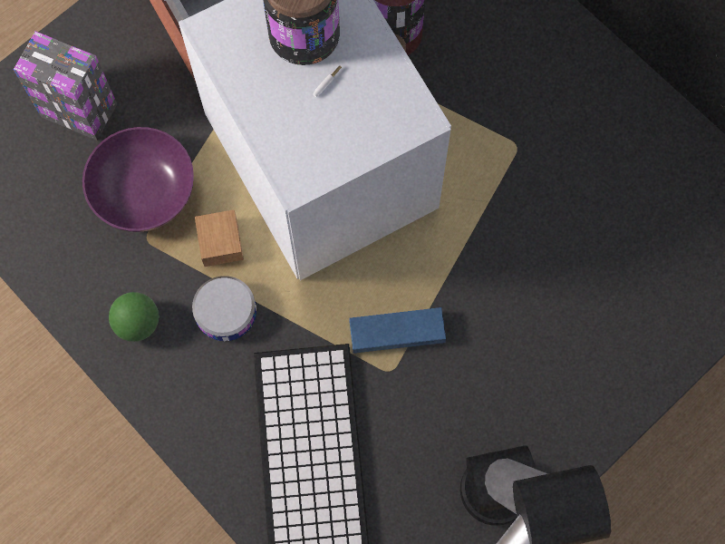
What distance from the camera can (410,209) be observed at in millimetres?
1747

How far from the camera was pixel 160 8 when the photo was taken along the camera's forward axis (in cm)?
182.3

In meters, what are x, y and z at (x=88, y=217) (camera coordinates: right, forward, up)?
(-0.387, 1.807, 0.077)

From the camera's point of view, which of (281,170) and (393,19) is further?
(393,19)

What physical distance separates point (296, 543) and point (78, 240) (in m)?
0.524

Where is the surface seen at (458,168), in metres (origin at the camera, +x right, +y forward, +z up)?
(0.136, 1.826, 0.148)

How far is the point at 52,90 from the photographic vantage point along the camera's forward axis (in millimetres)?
1717

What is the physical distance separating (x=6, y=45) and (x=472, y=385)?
1.414 meters

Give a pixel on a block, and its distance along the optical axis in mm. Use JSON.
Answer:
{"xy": [397, 330], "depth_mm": 1731}

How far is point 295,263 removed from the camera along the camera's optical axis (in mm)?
1712

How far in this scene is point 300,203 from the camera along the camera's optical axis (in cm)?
151.9

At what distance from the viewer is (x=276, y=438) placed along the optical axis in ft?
5.557

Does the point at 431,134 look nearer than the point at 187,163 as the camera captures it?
Yes

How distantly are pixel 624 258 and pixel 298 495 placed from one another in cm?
55.7

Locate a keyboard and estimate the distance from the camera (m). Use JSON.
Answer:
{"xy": [310, 446], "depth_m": 1.693}

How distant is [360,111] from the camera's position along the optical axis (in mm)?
1554

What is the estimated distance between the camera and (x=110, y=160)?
181.1 centimetres

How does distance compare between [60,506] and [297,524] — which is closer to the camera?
[297,524]

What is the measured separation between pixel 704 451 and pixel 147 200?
3.894 feet
